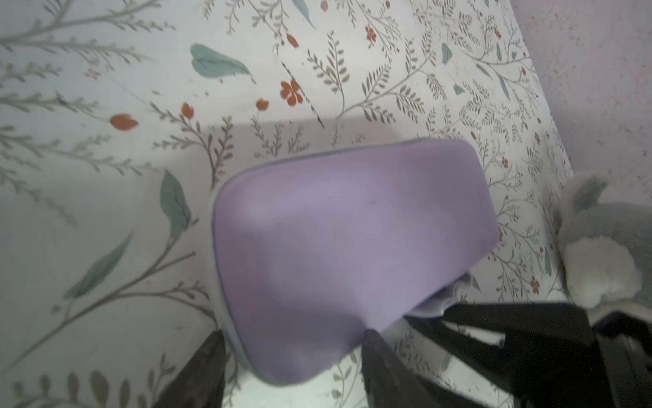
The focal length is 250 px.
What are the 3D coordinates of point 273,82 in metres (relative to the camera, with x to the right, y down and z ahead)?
(-0.031, -0.067, 0.146)

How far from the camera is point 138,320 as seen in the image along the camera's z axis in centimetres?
9.1

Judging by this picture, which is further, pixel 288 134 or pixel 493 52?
pixel 493 52

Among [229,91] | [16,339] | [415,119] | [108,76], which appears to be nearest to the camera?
[16,339]

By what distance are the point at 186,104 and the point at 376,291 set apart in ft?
0.388

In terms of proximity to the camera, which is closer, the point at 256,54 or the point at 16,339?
the point at 16,339

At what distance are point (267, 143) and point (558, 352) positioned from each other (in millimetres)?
177

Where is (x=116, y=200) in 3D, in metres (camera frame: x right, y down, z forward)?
(-0.084, -0.001, 0.094)

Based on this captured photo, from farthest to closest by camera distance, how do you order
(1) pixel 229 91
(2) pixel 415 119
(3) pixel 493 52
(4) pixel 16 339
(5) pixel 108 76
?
(3) pixel 493 52, (2) pixel 415 119, (1) pixel 229 91, (5) pixel 108 76, (4) pixel 16 339

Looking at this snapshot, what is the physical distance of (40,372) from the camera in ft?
0.244

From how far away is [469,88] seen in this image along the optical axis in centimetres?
29.1

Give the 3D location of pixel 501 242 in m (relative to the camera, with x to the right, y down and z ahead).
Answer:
(0.165, 0.033, 0.262)

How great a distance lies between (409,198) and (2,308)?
0.527 ft

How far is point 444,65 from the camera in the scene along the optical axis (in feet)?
0.884

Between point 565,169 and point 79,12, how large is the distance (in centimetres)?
54.5

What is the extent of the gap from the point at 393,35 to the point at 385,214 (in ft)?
0.600

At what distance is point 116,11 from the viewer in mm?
105

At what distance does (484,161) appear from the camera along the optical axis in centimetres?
27.3

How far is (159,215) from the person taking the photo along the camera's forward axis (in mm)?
101

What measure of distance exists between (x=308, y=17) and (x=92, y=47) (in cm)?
12.8

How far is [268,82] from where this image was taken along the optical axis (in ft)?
0.472

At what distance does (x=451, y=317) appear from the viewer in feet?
0.536
